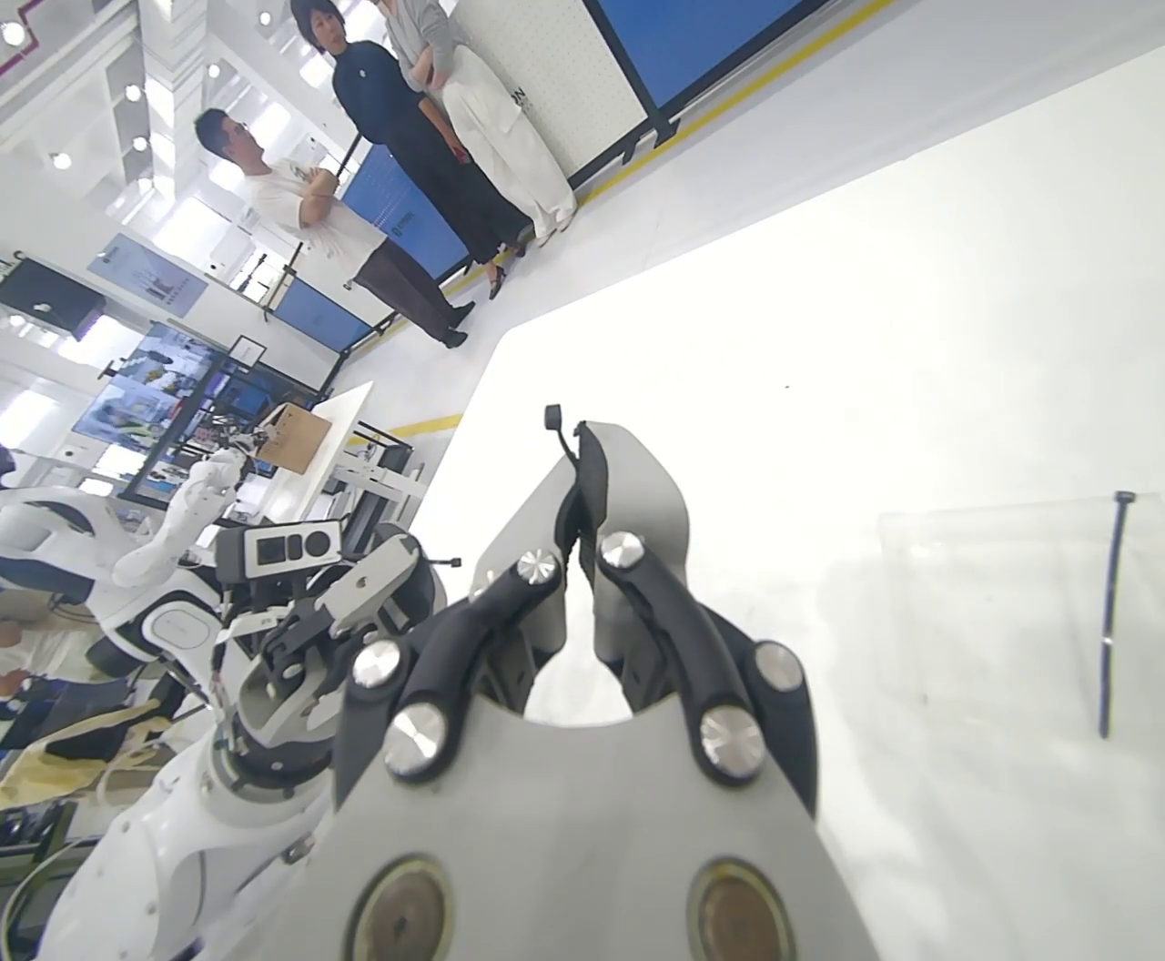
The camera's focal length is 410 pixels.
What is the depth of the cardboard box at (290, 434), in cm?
147.7
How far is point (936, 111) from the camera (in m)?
1.178
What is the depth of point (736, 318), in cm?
39.7
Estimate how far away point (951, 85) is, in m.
1.185
